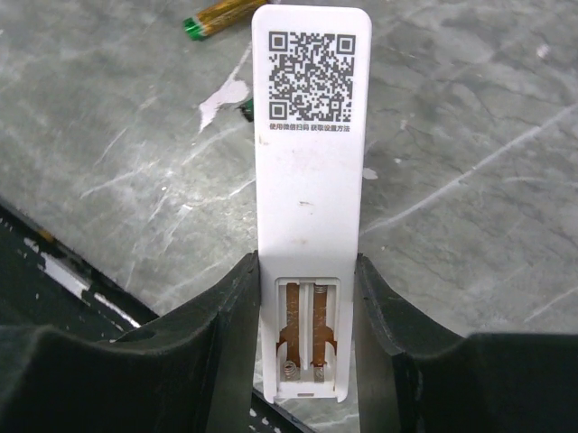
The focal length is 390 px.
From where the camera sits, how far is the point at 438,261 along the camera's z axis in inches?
7.42

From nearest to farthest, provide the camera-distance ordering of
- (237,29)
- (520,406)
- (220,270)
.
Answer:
1. (520,406)
2. (237,29)
3. (220,270)

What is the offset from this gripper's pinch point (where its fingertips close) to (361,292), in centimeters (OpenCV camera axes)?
(1.2, 0.3, -4.4)

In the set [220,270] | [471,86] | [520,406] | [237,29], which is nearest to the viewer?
[520,406]

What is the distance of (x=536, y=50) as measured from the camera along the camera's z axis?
0.165 meters

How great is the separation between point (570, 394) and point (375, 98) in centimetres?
17.3

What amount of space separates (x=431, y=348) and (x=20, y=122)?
25.3cm

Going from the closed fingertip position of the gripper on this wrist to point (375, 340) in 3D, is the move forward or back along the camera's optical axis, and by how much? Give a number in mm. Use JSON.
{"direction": "back", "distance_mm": 72}

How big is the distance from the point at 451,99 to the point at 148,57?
154mm

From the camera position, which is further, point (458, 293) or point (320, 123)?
point (458, 293)

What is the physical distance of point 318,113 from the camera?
0.393 feet

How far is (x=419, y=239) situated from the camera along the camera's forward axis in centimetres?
18.9

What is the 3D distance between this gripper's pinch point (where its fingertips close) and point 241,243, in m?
0.070

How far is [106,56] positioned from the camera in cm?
21.4

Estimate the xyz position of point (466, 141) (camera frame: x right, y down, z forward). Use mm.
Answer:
(84, -36, 177)

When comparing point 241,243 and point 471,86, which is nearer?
point 471,86

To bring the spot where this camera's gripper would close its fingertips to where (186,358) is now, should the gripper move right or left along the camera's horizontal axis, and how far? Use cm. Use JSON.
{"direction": "left", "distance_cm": 2.4}

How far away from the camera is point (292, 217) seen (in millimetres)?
133

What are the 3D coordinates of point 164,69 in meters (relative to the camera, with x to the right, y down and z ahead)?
(-0.063, -0.076, 0.207)

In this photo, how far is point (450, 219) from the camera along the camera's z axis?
0.604ft

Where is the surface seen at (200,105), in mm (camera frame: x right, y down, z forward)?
(-45, -57, 205)

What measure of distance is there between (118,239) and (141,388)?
0.193 metres

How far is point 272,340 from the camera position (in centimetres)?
15.3

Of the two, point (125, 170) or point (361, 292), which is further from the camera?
point (125, 170)

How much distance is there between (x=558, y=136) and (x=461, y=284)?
8.2 centimetres

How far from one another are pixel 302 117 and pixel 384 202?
85mm

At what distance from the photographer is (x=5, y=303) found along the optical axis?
9.88 inches
